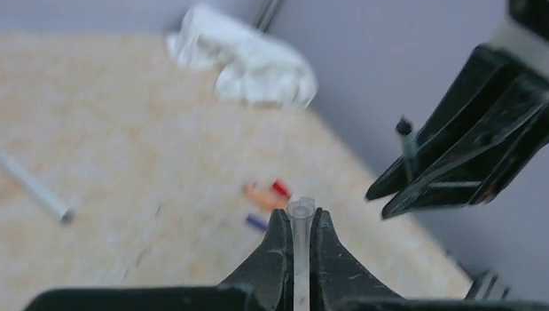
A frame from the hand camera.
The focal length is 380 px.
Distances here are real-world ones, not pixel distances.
what is distance between point x=315, y=190 and point x=31, y=21
No need to be exact. Answer in a sentence.
=> I get 50 centimeters.
what is distance between point x=12, y=168 and point x=482, y=3
No need to be exact. Answer in a sentence.
=> I get 71 centimeters.
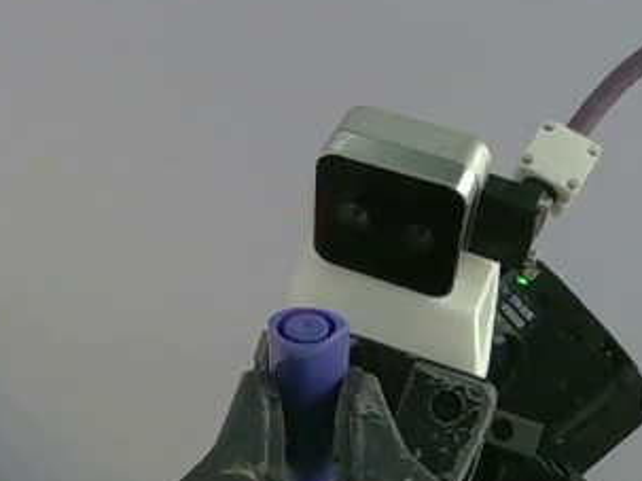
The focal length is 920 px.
what is distance between point x=609, y=354 and point x=181, y=202
No need to be exact. Answer in a sentence.
=> I get 47 centimeters.
what is distance between point x=179, y=308 and point x=1, y=79
No need to be exact. Answer in a sentence.
=> I get 23 centimeters.
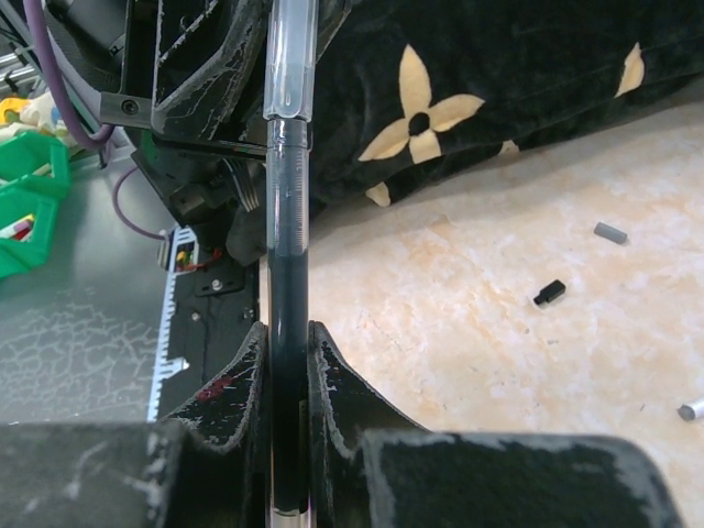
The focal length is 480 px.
what is distance between point x=659, y=101 and point x=461, y=22
No need to be exact. Answer in a sentence.
=> I get 31 centimeters.
what is distance between point x=287, y=305 and point x=628, y=45
No need to be exact. Answer in a sentence.
=> I get 57 centimeters.
